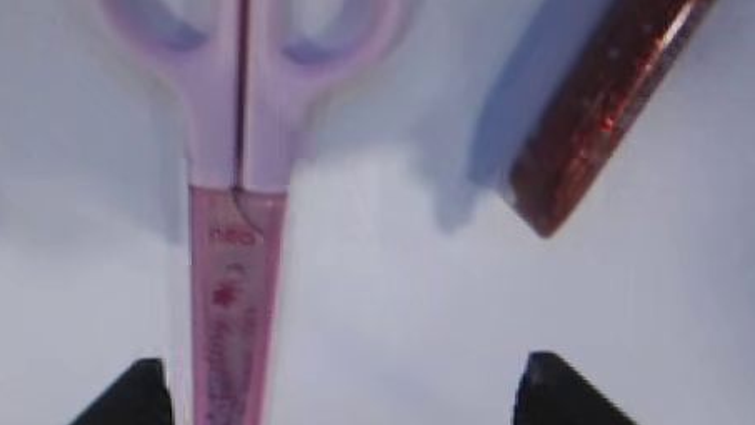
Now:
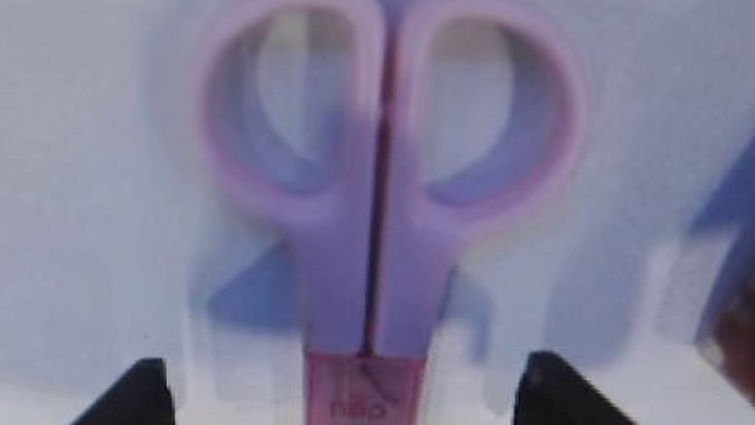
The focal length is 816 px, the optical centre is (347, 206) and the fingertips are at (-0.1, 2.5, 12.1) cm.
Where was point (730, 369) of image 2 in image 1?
[520, 205]
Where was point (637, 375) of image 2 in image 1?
[450, 215]
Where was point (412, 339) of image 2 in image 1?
[274, 176]
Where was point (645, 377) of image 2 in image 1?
[459, 218]
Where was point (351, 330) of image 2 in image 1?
[224, 168]
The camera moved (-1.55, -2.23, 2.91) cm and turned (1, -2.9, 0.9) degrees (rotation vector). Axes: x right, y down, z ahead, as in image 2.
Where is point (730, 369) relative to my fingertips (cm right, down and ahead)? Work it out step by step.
Same point in image 1: (520, 205)
Lens distortion: small
Corrected for the turn = (520, 205) rotated by (-1, 2.9, -0.9) degrees = (564, 216)
Shift in x = 564 − 730 = -166 px
Pixels from centre = 564 − 347 = 217 px
Depth = (focal length × move right − pixels from centre × move ahead) ÷ shift = (816 × (-1.55) − 217 × 2.91) ÷ (-166) = (-1264.8 − 631.47) ÷ (-166) = -1896.27 ÷ (-166) = 11.4 cm
Right of the camera = (x − centre x) × depth ÷ focal length = (730 − 347) × 11.4 ÷ 816 = 5.4 cm
Down from the camera = (y − centre y) × depth ÷ focal length = (369 − 206) × 11.4 ÷ 816 = 2.3 cm
Offset = (right, down, depth) − fingertips = (5.4, 2.3, 11.4) − (-0.1, 2.5, 12.1) = (5.5, -0.2, -0.7) cm
Would closing now pinch that exact spot? no
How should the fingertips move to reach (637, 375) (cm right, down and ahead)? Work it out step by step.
Same point in image 1: (450, 215)
Lens distortion: small
Corrected for the turn = (450, 215) rotated by (-1, 2.9, -0.9) degrees = (493, 227)
Shift in y = 227 − 375 = -148 px
Pixels from centre = 227 − 206 = 21 px
Depth = (focal length × move down − pixels from centre × move ahead) ÷ shift = (816 × (-2.23) − 21 × 2.91) ÷ (-148) = (-1819.68 − 61.11) ÷ (-148) = -1880.79 ÷ (-148) = 12.7 cm
Right of the camera = (x − centre x) × depth ÷ focal length = (637 − 347) × 12.7 ÷ 816 = 4.5 cm
Down from the camera = (y − centre y) × depth ÷ focal length = (375 − 206) × 12.7 ÷ 816 = 2.6 cm
Offset = (right, down, depth) − fingertips = (4.5, 2.6, 12.7) − (-0.1, 2.5, 12.1) = (4.6, 0.1, 0.6) cm
Would closing now pinch that exact spot? maybe
